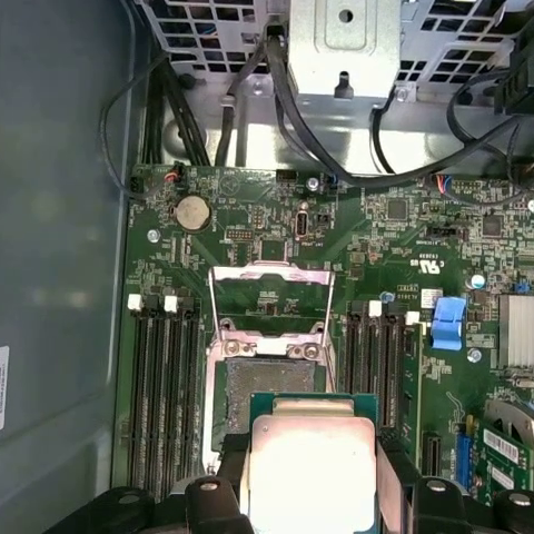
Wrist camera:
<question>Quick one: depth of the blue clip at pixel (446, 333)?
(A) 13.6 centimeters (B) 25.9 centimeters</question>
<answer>B</answer>
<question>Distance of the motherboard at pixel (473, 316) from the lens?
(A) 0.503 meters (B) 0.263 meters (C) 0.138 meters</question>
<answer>B</answer>
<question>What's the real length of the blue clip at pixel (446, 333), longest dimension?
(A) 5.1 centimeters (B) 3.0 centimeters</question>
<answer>B</answer>
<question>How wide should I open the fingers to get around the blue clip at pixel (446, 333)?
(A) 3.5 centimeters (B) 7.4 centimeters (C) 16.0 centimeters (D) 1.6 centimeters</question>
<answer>D</answer>
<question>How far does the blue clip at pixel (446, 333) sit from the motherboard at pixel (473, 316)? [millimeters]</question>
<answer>20 millimeters</answer>
